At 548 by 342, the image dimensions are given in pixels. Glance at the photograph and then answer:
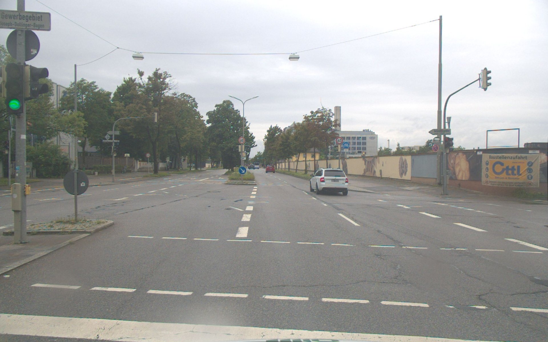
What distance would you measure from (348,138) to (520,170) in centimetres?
1618

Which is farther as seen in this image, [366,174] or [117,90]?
[117,90]

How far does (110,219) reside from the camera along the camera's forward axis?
40.9ft

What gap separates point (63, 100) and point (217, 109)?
81.1 feet

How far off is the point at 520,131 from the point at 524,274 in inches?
829

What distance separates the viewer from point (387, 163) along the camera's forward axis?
45218 mm

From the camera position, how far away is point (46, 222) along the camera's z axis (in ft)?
40.4

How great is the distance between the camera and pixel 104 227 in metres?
10.4

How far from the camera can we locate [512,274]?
6.84 m

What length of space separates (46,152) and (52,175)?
2325 mm

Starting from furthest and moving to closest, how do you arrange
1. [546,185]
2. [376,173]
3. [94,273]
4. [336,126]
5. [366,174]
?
1. [366,174]
2. [376,173]
3. [336,126]
4. [546,185]
5. [94,273]

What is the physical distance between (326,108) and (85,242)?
38103 millimetres

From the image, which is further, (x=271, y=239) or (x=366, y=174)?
(x=366, y=174)

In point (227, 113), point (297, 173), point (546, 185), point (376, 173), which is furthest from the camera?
point (227, 113)

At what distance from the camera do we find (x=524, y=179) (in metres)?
25.2

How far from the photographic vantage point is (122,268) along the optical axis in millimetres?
6741

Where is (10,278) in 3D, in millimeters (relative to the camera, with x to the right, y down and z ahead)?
(-3484, 1370, 5989)

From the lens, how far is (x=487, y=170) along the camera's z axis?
26.6 metres

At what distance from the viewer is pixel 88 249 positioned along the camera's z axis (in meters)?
8.10

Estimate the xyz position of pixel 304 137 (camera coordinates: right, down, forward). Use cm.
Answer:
(291, -332, 5267)

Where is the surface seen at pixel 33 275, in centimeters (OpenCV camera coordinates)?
(-333, 139, 627)

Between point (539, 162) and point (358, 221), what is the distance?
17.1 metres

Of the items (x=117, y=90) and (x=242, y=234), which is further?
(x=117, y=90)
